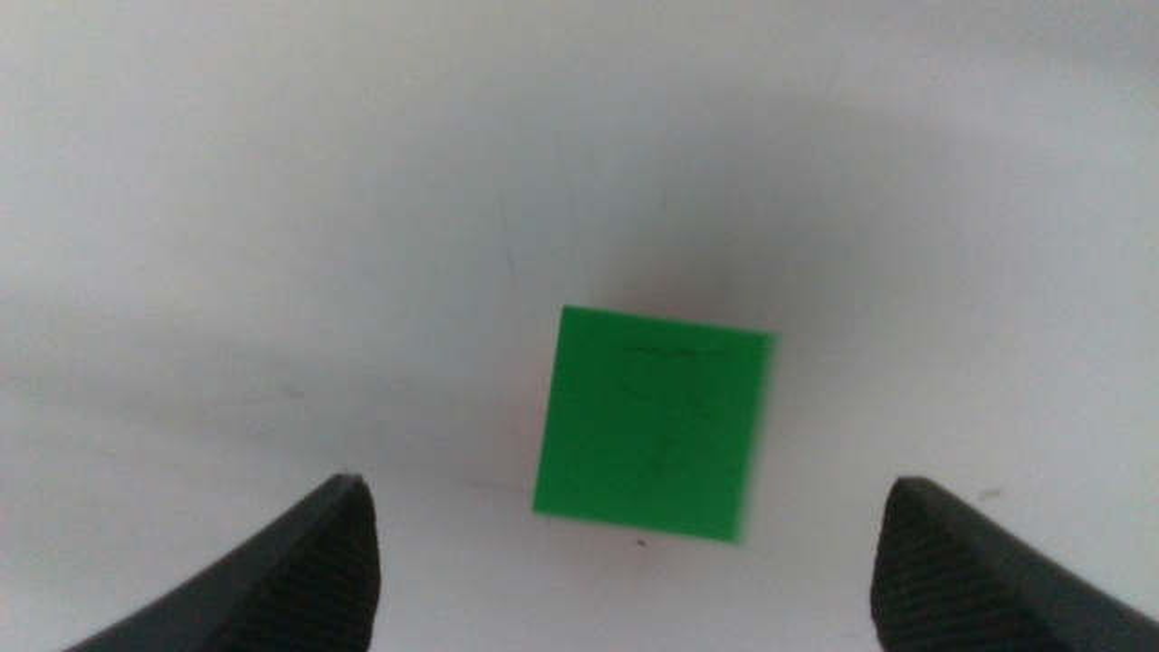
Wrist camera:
| estimated width of the green cube at x=652, y=421 | 0.049 m. |
| the green cube at x=652, y=421 distance to camera | 0.193 m. |
